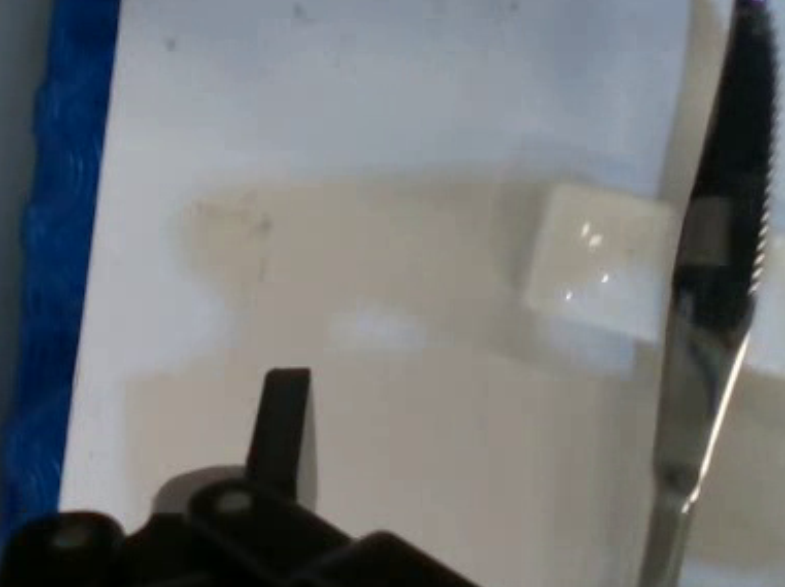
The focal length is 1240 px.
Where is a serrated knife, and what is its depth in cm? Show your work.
Pixel: (722, 246)
Opposite edges: (672, 274), (757, 286)
Span in the image = √((757 − 672)² + (286 − 274)²) = 86 px
True span ≈ 1.8 cm
Distance from the camera = focal length × true span ÷ span in the image = 1240 × 1.8 ÷ 86 = 26.0 cm
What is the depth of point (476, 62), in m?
0.295
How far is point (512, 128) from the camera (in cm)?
29.4
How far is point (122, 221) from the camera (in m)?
0.317
